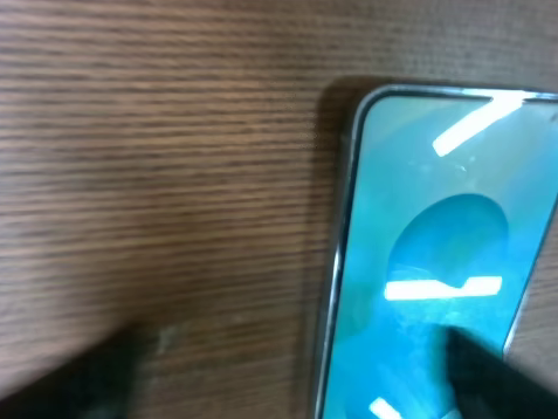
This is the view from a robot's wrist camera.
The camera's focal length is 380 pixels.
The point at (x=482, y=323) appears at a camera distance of 0.118 metres.
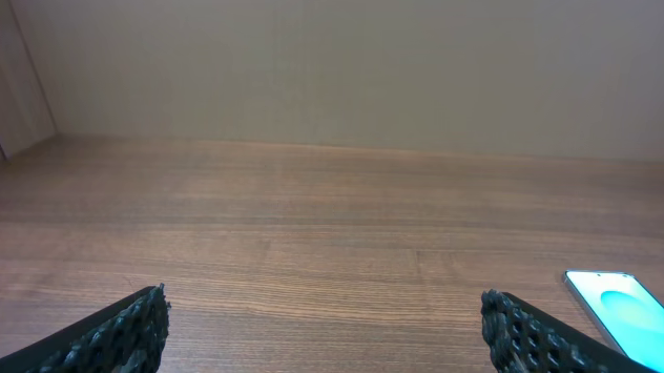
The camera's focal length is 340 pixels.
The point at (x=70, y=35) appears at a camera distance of 0.562 metres.
